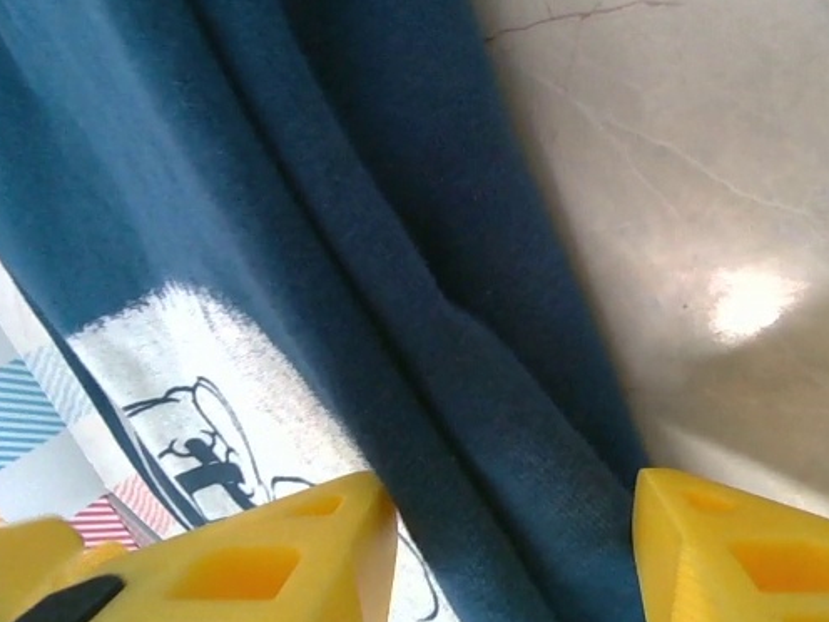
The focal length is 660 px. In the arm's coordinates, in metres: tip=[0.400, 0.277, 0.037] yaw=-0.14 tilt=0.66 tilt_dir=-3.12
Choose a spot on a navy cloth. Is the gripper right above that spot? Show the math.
Navy cloth: pixel (236, 99)
Where the gripper would land: (512, 504)
Gap right in the image ≈ -0.041 m
Gap up in the image ≈ 0.052 m
Image right, in the arm's axes = (cos(yaw), sin(yaw)) = (cos(-0.14), sin(-0.14)) = (0.990, -0.140)
Image up, in the arm's axes = (-sin(yaw), cos(yaw)) = (0.140, 0.990)
Move = gap right × image right + gap up × image up = -0.041 × (0.990, -0.140) + 0.052 × (0.140, 0.990) = (-0.033, 0.057) m
Goal = tip + move = (0.400, 0.277) + (-0.033, 0.057) = (0.367, 0.334) m
Length of the move = √((-0.033)² + 0.057²) = 0.066 m
Lined up (within 0.02 m)? 0.066 ≥ 0.02, so no
